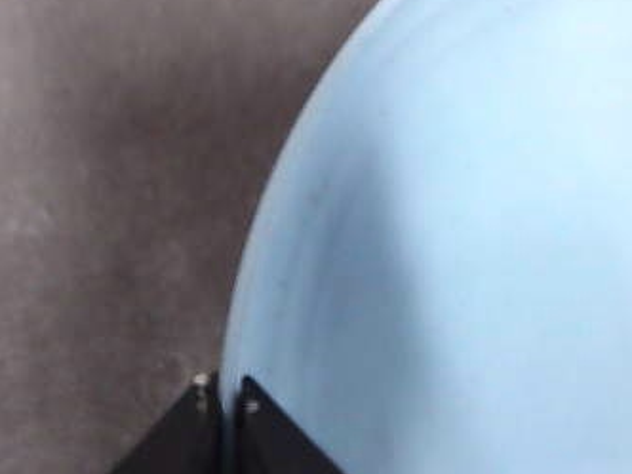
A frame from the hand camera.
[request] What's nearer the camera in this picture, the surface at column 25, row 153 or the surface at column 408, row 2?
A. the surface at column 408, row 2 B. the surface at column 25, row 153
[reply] A. the surface at column 408, row 2
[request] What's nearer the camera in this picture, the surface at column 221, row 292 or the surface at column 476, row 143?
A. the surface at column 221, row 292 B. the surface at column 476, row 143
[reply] B. the surface at column 476, row 143
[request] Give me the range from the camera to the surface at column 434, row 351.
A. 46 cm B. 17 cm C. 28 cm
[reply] B. 17 cm
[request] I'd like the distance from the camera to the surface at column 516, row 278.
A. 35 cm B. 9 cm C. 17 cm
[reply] C. 17 cm
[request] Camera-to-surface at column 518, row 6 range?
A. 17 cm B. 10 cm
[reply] A. 17 cm
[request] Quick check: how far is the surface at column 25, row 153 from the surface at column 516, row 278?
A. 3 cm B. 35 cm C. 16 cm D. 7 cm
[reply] C. 16 cm
